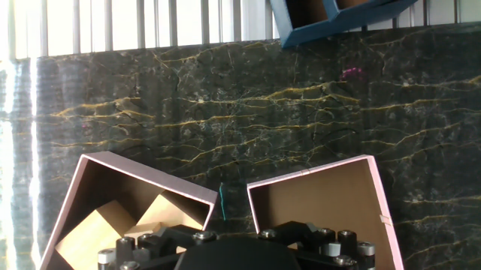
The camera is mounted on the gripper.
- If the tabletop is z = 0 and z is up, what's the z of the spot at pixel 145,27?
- 0.0 centimetres
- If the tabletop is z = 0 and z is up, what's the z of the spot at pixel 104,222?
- 6.3 centimetres
